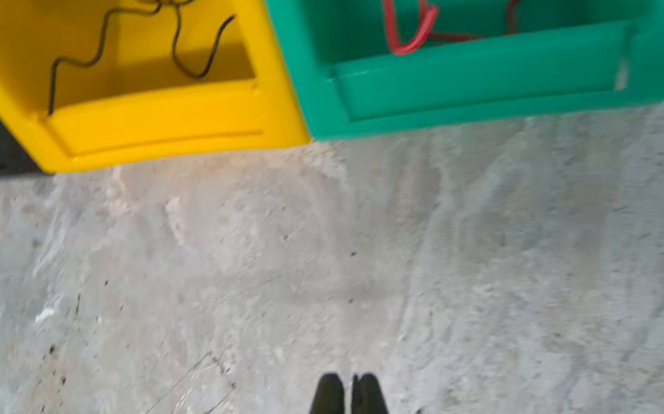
Prompt: Where along the depth axis is the spot at pixel [61, 241], counting from the camera?
Response: 24.5 centimeters, roughly.

Prompt: Distance of the yellow bin seen at [162, 139] from the lens?
Response: That's 18.9 centimeters.

Prompt: Relative to the camera, is the spot at pixel [305, 158] farther off than the green bin seen at [477, 84]? Answer yes or no.
Response: Yes

Prompt: Camera-to-spot at pixel [336, 185] range?
Response: Close to 20.6 centimeters.

Prompt: What's the length of the vector from the yellow bin seen at [162, 139] to the green bin seen at [477, 84]?
Response: They're about 12.1 centimeters apart.

